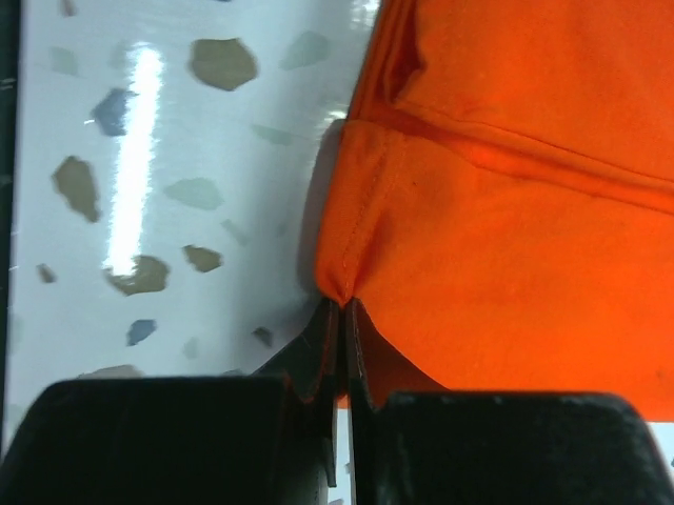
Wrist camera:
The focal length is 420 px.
> How far is point (605, 85) from me, looking through this camera (inches)? Format: JSON
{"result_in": 5.7}
> how far point (537, 223) from point (42, 189)
(in inches) Format: JSON
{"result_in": 6.5}
> what depth is point (42, 189) at
(in inches) Format: JSON
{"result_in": 4.7}
> How far back from the lens is point (306, 40) (inches)? Format: JSON
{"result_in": 4.9}
> Of point (537, 223) and point (176, 228), which is a longer way from the camera? Format: JSON
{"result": "point (537, 223)"}
